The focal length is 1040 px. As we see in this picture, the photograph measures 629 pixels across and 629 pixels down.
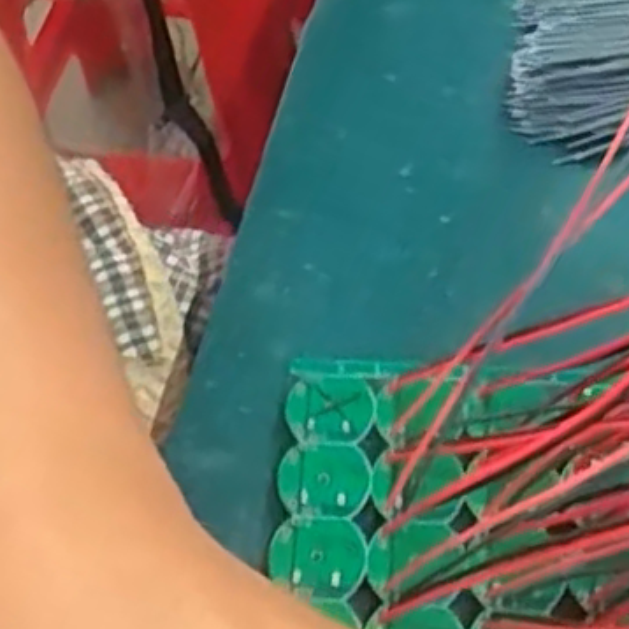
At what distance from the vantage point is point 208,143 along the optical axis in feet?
3.24

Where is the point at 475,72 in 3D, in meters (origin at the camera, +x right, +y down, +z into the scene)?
(0.053, -0.080, 0.334)

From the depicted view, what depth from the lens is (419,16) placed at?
1.160 feet

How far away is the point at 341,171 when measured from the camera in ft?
1.04

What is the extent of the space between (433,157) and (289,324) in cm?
7.6

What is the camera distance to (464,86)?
1.091 feet

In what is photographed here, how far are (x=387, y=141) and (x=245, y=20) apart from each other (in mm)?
589

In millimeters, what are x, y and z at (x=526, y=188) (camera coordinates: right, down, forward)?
(64, -38, 308)

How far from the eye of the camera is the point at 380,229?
11.87 inches

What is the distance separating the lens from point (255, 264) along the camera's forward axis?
0.972 ft

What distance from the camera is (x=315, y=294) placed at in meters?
0.29

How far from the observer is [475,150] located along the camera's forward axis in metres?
0.32

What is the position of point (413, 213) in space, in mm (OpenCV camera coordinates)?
(30, -30, 305)

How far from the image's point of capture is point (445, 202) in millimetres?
306
